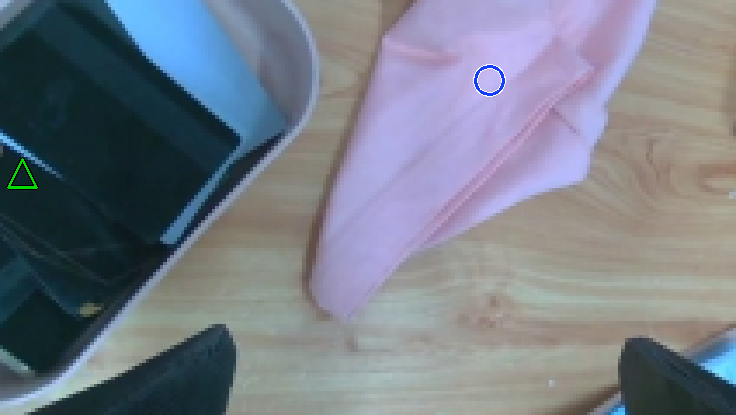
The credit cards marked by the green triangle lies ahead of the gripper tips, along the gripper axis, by 0.088 m.
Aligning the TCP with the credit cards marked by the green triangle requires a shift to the left.
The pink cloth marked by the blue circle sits 0.209 m from the gripper's fingertips.
